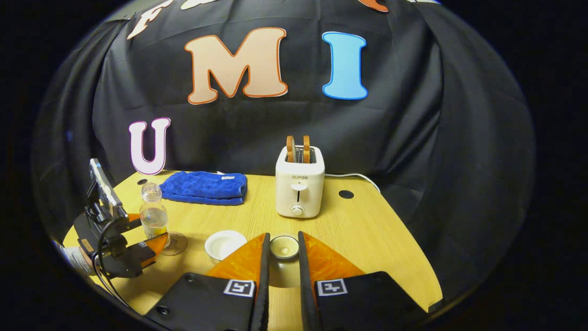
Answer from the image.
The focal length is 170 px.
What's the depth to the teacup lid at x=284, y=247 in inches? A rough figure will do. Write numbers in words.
five inches
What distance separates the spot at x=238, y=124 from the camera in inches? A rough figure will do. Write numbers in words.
twenty-five inches
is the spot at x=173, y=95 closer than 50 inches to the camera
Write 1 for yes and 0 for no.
1
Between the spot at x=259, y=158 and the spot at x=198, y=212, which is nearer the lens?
the spot at x=198, y=212
